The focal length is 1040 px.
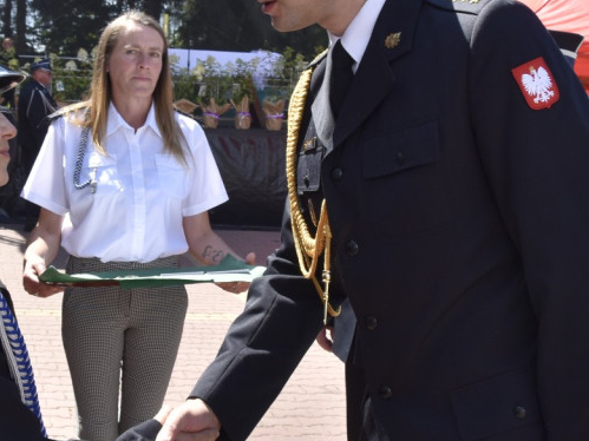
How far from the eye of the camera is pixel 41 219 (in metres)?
3.71

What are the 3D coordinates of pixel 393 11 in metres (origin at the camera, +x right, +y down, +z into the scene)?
(0.20, -0.42, 2.08)

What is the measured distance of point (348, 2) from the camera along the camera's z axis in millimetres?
2132

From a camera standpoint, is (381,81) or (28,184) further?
(28,184)

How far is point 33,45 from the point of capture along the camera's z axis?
18780 mm

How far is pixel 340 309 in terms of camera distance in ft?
7.68

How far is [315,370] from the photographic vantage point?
24.5ft

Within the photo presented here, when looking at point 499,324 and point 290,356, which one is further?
point 290,356

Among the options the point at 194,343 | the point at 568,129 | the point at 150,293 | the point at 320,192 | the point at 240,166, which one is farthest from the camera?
the point at 240,166

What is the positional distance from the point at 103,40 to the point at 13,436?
7.29ft

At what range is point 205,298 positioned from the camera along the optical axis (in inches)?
390

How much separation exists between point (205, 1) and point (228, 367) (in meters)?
18.2

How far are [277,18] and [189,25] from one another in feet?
60.0

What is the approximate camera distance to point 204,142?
13.3ft

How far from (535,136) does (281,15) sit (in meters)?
0.61

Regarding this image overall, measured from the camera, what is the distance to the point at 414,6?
2.07m

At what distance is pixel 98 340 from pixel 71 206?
1.63 feet

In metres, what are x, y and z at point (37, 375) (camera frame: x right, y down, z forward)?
(-1.67, 1.01, 6.67)

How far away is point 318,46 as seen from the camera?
20.0m

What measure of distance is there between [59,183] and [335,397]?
351cm

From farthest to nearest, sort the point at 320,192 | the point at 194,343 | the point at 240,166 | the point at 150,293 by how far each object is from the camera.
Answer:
1. the point at 240,166
2. the point at 194,343
3. the point at 150,293
4. the point at 320,192

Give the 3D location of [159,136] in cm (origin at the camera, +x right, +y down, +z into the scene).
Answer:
(-50, -31, 384)

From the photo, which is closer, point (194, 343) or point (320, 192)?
point (320, 192)
